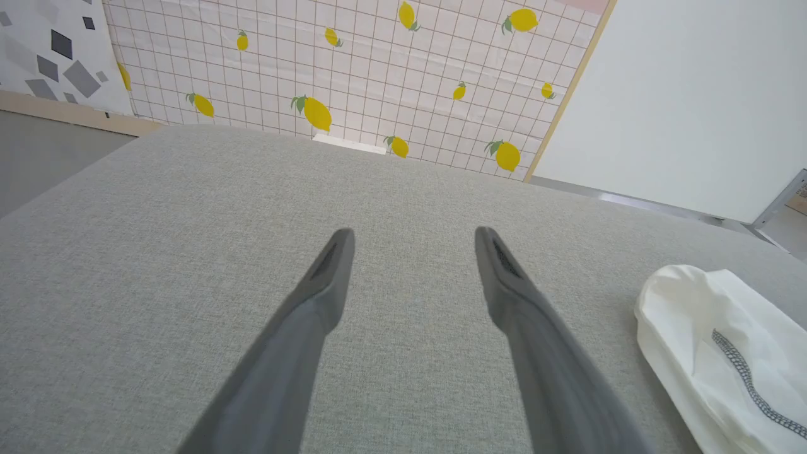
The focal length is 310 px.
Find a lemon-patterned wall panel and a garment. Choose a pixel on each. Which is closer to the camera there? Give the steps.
Lemon-patterned wall panel: at (378, 75), depth ≈ 84.2 cm
Garment: at (725, 340), depth ≈ 20.7 cm
Compare the depths: 20.7 < 84.2
Closer to the camera: garment
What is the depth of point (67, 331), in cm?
18.2
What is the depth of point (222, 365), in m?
0.185
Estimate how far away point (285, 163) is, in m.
0.376
